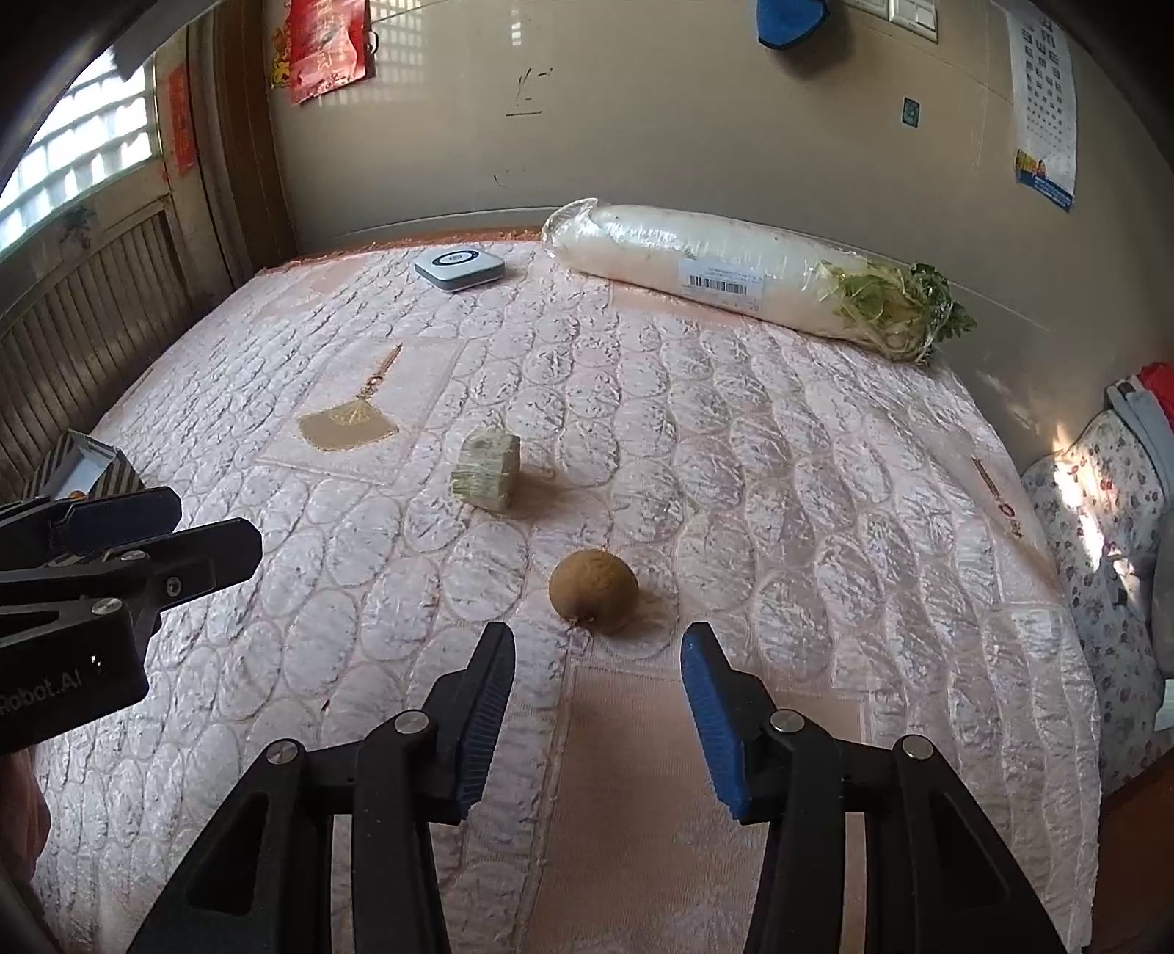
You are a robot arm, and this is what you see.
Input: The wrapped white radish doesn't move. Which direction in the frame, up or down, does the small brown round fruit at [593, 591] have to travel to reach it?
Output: up
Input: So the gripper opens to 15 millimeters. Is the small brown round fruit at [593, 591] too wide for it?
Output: yes
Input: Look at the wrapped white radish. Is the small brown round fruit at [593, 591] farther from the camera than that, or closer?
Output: closer
